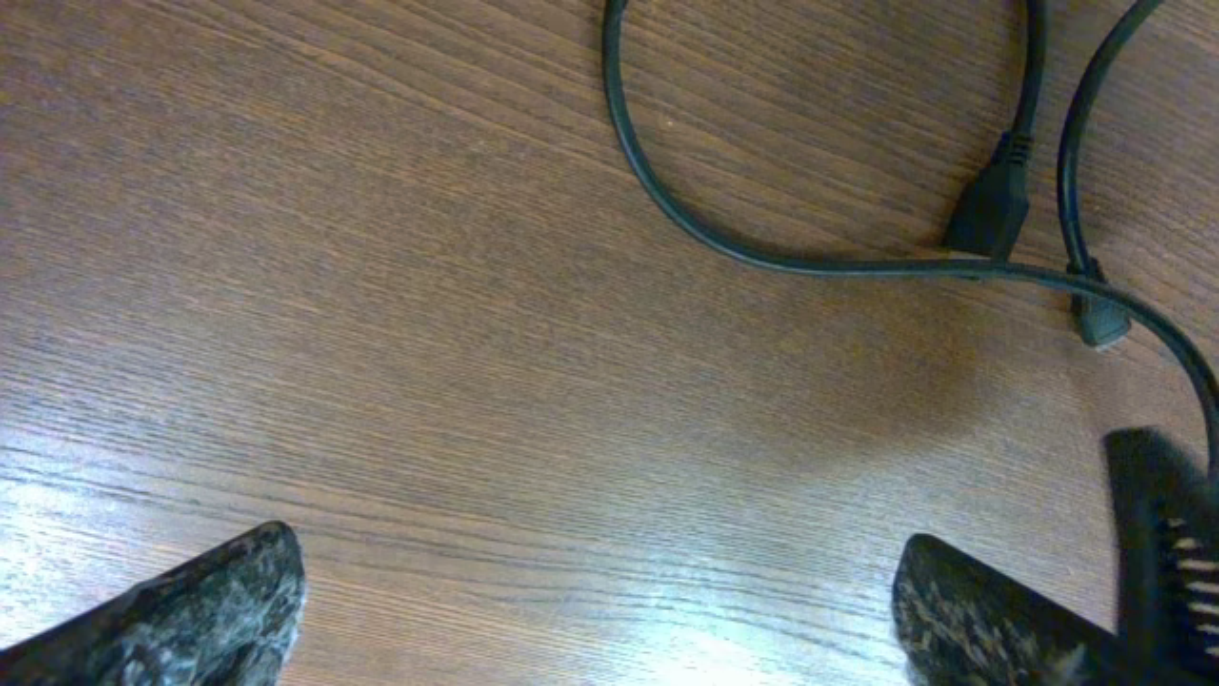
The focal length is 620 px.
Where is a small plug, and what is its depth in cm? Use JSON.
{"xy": [993, 206], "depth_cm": 21.6}
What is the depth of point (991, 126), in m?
0.216
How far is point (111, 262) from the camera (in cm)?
19.6
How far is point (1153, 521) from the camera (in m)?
0.148
